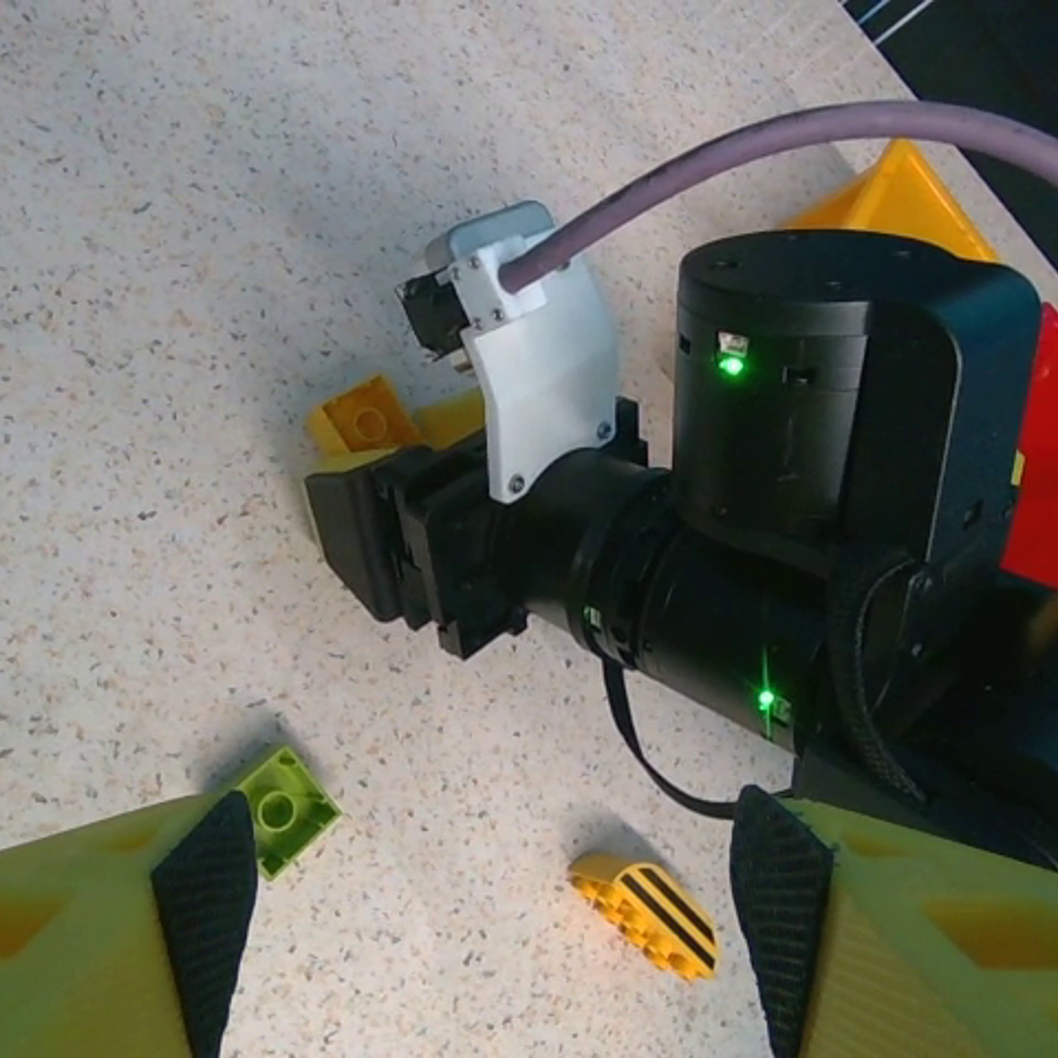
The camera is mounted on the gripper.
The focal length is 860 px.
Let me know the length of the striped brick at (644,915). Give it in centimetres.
It comes to about 6.6 cm.
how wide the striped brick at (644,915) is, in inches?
It measures about 1.2 in.
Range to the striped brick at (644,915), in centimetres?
33.4 cm from the camera.
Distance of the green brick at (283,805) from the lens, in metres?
0.287 m from the camera.
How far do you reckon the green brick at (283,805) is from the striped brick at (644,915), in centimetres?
15.0 cm
